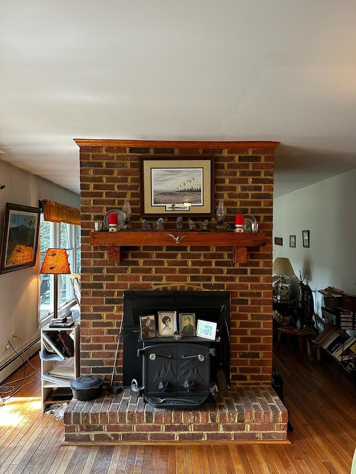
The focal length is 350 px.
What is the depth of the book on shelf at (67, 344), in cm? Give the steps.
Opposite edges: (62, 330), (72, 357)
True size ≈ 25.9 cm
Size in the image = √((72 - 62)² + (357 - 330)²) = 29 px
Distance from the camera = focal length · true size / size in the image = 350 · 25.9 / 29 = 312.6 cm
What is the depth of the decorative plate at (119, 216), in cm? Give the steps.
Opposite edges: (103, 219), (124, 219)
True size ≈ 18.0 cm
Size in the image = 124 - 103 = 21 px
Distance from the camera = focal length · true size / size in the image = 350 · 18.0 / 21 = 300.0 cm
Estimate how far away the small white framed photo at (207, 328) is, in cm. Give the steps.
Opposite edges: (196, 328), (216, 332)
True size ≈ 16.9 cm
Size in the image = √((216 - 196)² + (332 - 328)²) = 20 px
Distance from the camera = focal length · true size / size in the image = 350 · 16.9 / 20 = 295.7 cm
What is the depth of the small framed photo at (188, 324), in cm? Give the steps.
Opposite edges: (187, 313), (187, 336)
True size ≈ 19.7 cm
Size in the image = 336 - 313 = 23 px
Distance from the camera = focal length · true size / size in the image = 350 · 19.7 / 23 = 299.8 cm
